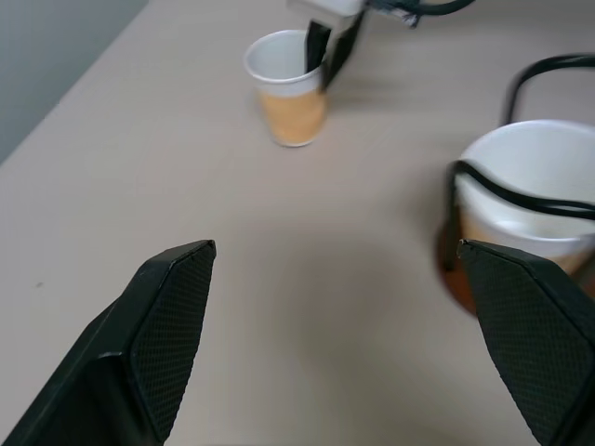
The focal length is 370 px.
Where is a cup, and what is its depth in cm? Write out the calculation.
Pixel: (292, 97)
Edge pixels: (271, 35), (311, 141)
Span in pixels = √((311 - 271)² + (141 - 35)²) = 113 px
Real span ≈ 10.3 cm
Depth = focal length × real span / span in pixels = 370 × 10.3 / 113 = 33.7 cm
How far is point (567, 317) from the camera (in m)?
0.062
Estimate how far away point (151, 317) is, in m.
0.064
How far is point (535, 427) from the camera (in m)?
0.070
